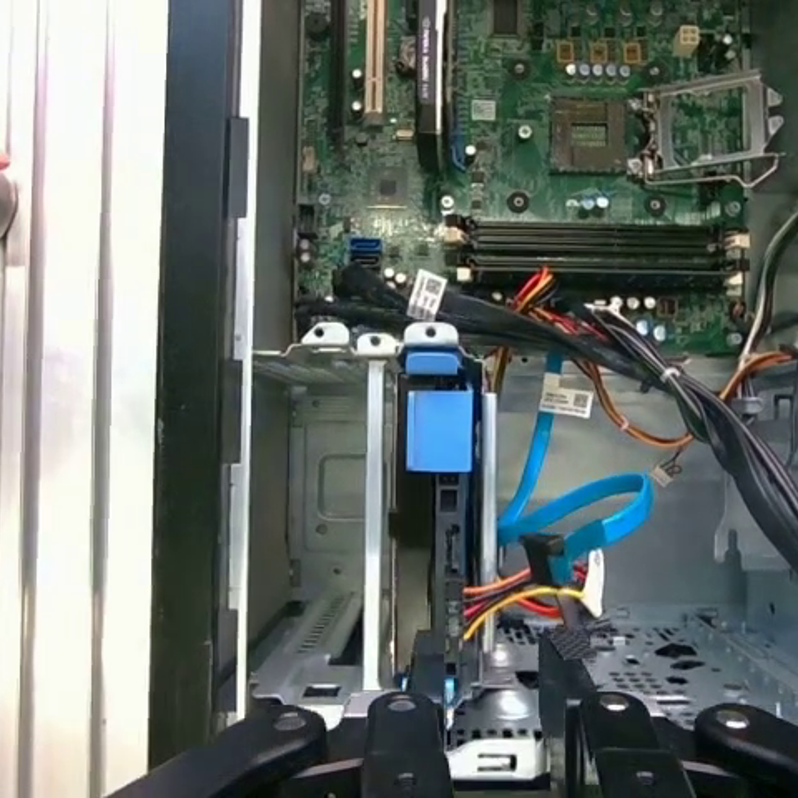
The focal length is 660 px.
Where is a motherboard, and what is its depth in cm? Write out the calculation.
Location: (481, 145)
Edges: (300, 168), (737, 177)
Apparent size = √((737 − 300)² + (177 − 168)²) = 437 px
Actual size ≈ 23.2 cm
Distance = focal length × actual size ÷ apparent size = 660 × 23.2 ÷ 437 = 35.0 cm
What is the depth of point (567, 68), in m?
0.36
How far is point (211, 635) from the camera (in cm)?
19.5
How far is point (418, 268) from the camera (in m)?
0.36
